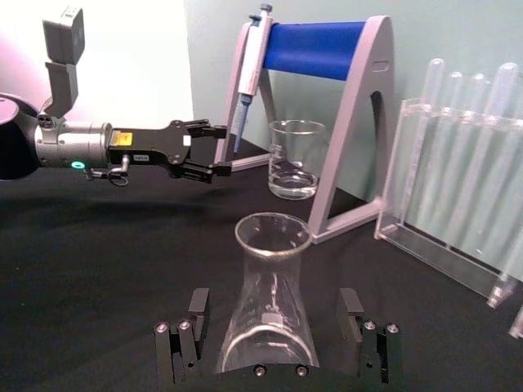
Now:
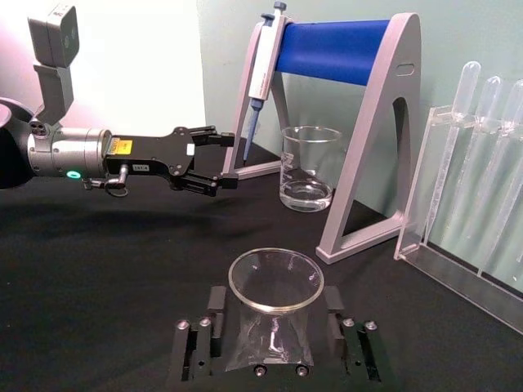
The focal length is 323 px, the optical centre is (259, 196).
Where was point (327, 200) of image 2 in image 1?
[312, 189]
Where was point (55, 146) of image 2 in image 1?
[61, 138]
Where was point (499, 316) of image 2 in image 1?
[465, 282]
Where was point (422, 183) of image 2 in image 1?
[398, 168]
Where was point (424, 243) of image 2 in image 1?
[401, 224]
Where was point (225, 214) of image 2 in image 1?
[218, 203]
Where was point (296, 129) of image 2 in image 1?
[283, 122]
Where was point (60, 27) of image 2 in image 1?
[71, 27]
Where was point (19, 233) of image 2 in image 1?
[21, 224]
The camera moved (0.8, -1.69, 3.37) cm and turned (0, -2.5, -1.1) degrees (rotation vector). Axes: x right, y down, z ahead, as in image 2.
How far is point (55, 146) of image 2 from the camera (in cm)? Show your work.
In image 1: (61, 138)
Lens distortion: small
With the camera's turn undone = (61, 138) rotated by (0, 2.5, 1.1) degrees = (81, 136)
Shift in x = 81 - 55 = 26 px
Pixels from centre = 81 - 259 = -178 px
Depth = (focal length · move right - pixels from centre · move ahead) / shift = (323 · 0.8 - (-178) · 3.37) / 26 = (258.4 - (-599.86)) / 26 = 858.26 / 26 = 33.0 cm
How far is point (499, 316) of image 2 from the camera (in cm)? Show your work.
In image 1: (465, 282)
Lens distortion: small
With the camera's turn undone = (465, 282) rotated by (0, 2.5, 1.1) degrees = (484, 289)
Shift in y = 289 - 316 = -27 px
Pixels from centre = 289 - 196 = 93 px
Depth = (focal length · move down - pixels from centre · move ahead) / shift = (323 · (-1.69) - 93 · 3.37) / (-27) = (-545.87 - 313.41) / (-27) = -859.28 / (-27) = 31.8 cm
